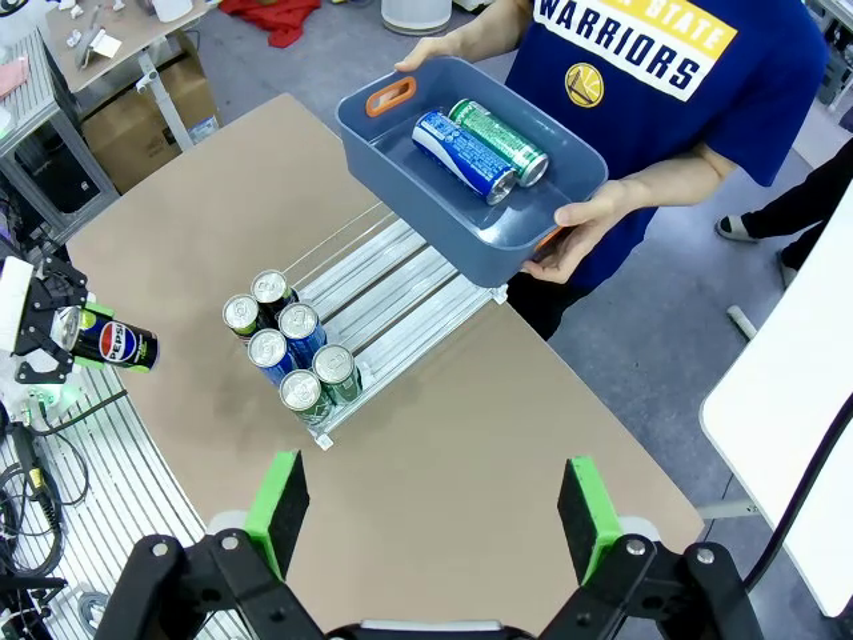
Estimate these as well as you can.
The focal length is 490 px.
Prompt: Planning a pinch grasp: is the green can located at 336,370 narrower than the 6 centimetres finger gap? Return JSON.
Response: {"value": true}

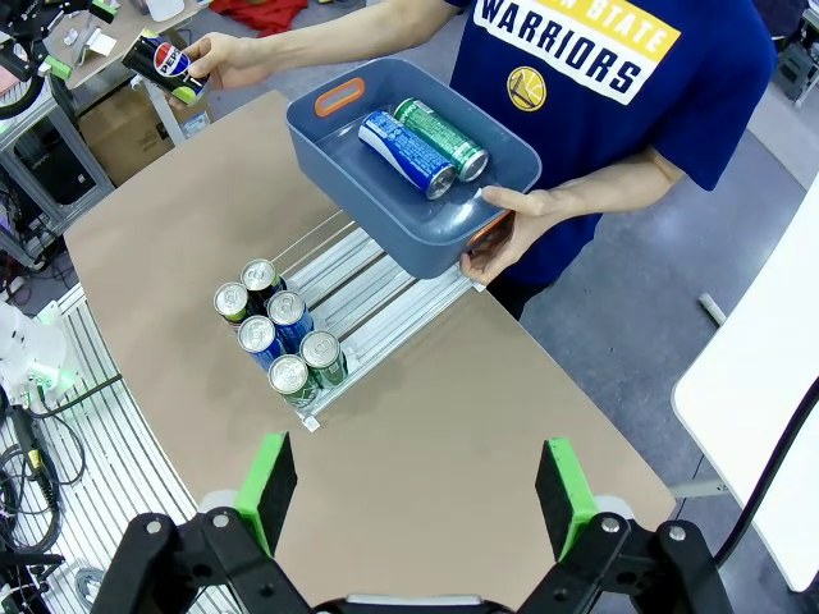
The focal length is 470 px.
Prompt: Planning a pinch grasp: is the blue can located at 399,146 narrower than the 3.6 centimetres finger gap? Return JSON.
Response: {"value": false}

